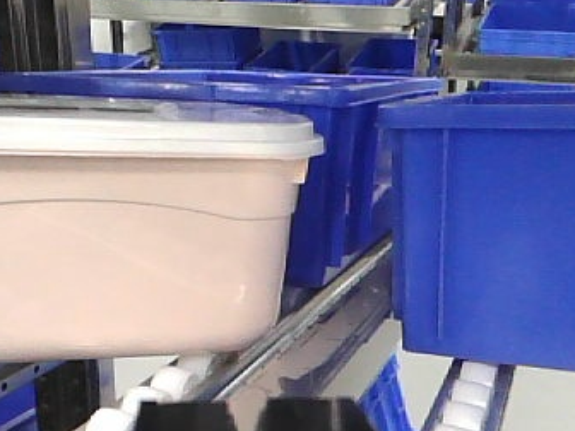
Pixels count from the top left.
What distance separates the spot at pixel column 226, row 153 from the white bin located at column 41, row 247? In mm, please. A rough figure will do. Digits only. 119
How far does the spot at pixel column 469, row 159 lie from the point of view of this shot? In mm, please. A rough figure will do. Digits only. 536
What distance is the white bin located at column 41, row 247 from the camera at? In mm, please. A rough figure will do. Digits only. 478
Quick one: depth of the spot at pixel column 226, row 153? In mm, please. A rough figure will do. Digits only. 483
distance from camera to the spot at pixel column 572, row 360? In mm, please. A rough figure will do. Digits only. 548
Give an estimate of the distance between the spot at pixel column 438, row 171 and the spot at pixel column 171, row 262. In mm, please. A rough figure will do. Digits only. 178
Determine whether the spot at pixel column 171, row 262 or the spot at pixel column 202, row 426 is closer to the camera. spot at pixel column 202, row 426
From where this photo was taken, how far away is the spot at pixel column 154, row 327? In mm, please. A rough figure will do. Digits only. 509
